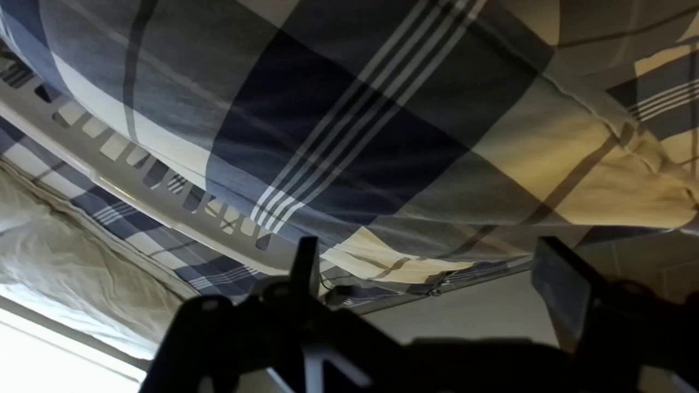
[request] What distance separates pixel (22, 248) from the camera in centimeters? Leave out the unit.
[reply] 85.7
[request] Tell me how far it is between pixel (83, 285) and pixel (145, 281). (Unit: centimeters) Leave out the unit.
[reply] 13.4
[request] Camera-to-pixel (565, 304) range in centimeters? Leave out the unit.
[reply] 13.6
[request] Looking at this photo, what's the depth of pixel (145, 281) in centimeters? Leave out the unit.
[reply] 103.1
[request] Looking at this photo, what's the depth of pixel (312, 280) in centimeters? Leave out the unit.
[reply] 13.4
